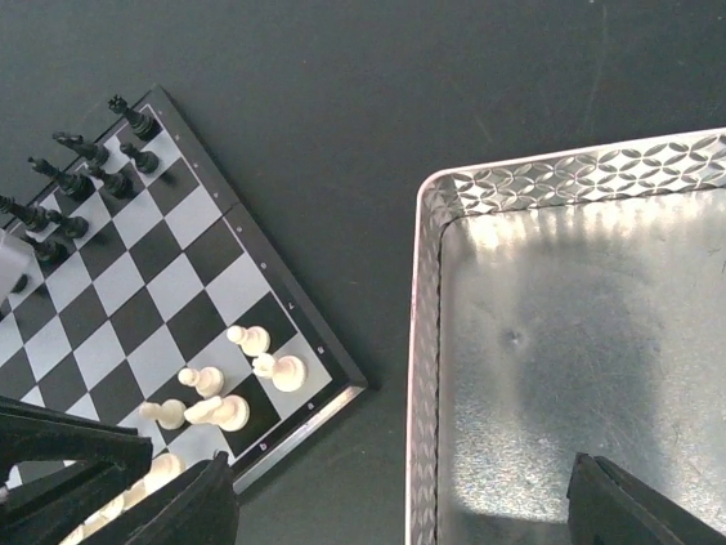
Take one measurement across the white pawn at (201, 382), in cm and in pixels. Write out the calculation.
Real size ≈ 2.1 cm
Edge pixels: (180, 382), (223, 382)
Apparent size = 223 - 180 = 43 px
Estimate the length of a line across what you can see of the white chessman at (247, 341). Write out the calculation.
Real size ≈ 2.0 cm
Edge pixels: (229, 341), (269, 341)
Apparent size = 269 - 229 = 40 px
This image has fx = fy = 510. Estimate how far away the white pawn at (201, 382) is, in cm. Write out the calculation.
Distance = focal length · real size / apparent size = 510 · 2.1 / 43 = 24.9 cm
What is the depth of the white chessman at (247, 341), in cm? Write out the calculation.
Distance = focal length · real size / apparent size = 510 · 2.0 / 40 = 25.5 cm
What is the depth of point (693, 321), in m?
0.213
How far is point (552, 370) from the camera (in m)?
0.227
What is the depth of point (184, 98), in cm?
36.6
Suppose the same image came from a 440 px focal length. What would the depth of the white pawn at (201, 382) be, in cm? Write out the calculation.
Distance = focal length · real size / apparent size = 440 · 2.1 / 43 = 21.5 cm
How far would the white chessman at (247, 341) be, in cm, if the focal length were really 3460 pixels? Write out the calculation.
Distance = focal length · real size / apparent size = 3460 · 2.0 / 40 = 173.0 cm
